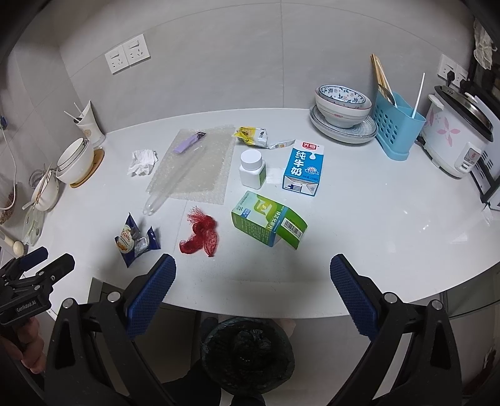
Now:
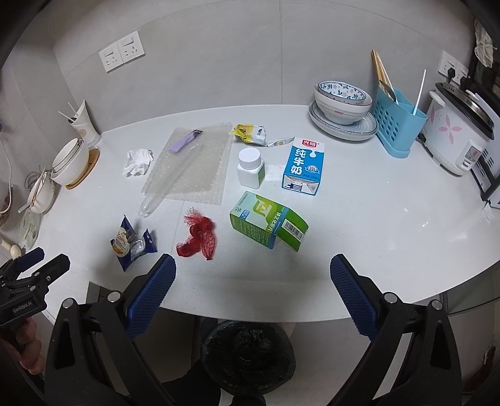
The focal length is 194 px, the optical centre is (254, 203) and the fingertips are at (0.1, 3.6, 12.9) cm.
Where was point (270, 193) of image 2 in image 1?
[271, 193]
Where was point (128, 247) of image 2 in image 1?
[132, 244]
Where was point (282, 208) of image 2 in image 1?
[282, 207]
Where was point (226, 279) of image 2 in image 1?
[227, 276]
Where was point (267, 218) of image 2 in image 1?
[267, 217]
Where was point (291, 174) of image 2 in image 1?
[291, 175]
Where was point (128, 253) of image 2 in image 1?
[132, 249]
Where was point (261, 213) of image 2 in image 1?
[261, 211]
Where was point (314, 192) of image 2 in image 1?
[313, 193]
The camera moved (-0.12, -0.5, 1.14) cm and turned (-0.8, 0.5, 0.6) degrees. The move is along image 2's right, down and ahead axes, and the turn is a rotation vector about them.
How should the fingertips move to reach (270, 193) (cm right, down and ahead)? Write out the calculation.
Match in image 1: (271, 193)
Lens distortion: small
With the camera's turn undone = (271, 193) rotated by (0.8, -0.5, -0.6) degrees = (269, 190)
Disparity in y = 190 - 193 = -3 px, too small to triangulate
Depth by eye ~ 34.4 cm
Right of the camera = (x - centre x) * depth / focal length = (270 - 254) * 34.4 / 194 = 2.8 cm
Down from the camera = (y - centre y) * depth / focal length = (193 - 203) * 34.4 / 194 = -1.8 cm
Offset = (right, down, depth) - fingertips = (2.8, -1.8, 34.4) - (0.1, 3.6, 12.9) = (2.7, -5.4, 21.5) cm
Between the fingers? no
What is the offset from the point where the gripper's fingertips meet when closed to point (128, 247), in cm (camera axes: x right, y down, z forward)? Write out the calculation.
Match in image 1: (132, 244)
Lens distortion: too large to triangulate
Depth by eye ~ 26.9 cm
Right of the camera ~ -21.1 cm
Down from the camera ~ 7.3 cm
Offset = (right, down, depth) - fingertips = (-21.1, 7.3, 26.9) - (0.1, 3.6, 12.9) = (-21.2, 3.7, 14.0) cm
Between the fingers? no
